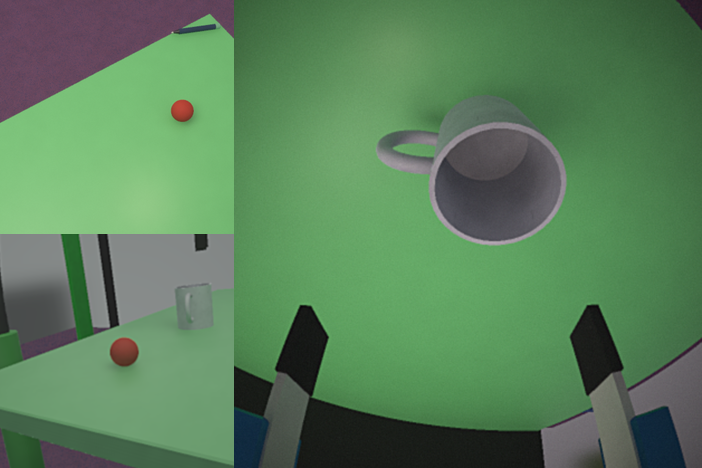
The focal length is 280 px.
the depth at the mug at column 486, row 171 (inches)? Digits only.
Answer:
8.7
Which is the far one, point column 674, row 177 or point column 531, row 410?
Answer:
point column 531, row 410
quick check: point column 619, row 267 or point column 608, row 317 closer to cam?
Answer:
point column 619, row 267
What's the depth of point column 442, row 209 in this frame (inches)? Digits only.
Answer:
6.1
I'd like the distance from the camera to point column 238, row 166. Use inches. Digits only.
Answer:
8.0
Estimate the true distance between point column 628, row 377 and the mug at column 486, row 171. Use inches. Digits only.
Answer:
26.3
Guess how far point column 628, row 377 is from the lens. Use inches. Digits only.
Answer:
22.0
